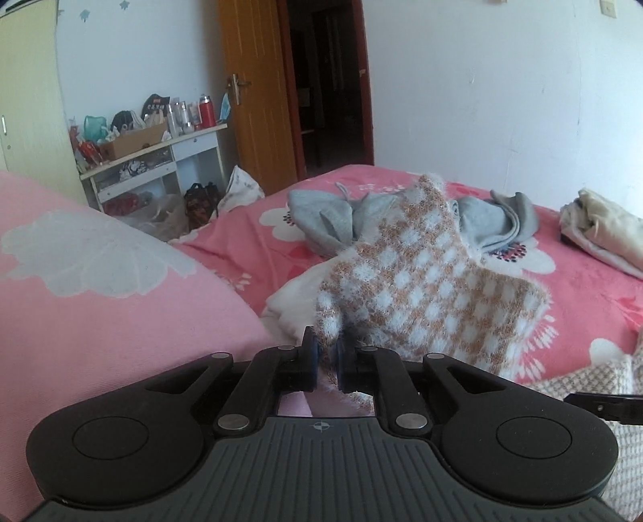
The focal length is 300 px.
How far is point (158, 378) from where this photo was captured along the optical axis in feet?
0.251

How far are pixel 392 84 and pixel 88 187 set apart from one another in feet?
5.674

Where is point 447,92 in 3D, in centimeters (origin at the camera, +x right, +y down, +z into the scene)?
(66.3, -93.9, 134.0)

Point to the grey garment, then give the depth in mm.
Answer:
[322, 217], 557 mm

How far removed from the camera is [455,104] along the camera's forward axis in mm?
1349

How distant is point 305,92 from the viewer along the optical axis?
238.2cm

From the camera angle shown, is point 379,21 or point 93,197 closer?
point 93,197

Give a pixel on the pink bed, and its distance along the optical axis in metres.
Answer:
[582,289], 0.409 metres

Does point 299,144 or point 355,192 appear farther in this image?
point 299,144

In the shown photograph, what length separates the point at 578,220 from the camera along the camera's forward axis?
506mm

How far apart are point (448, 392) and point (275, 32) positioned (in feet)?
8.184

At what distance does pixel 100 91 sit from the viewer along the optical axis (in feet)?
3.825

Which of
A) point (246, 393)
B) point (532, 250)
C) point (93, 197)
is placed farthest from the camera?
point (93, 197)

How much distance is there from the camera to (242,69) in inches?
59.15

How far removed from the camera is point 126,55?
1188mm

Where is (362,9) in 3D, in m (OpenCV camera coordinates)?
(0.230, -1.570, 1.335)

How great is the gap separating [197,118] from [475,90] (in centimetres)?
149.1

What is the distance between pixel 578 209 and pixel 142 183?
5.678 feet

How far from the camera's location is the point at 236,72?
1456mm
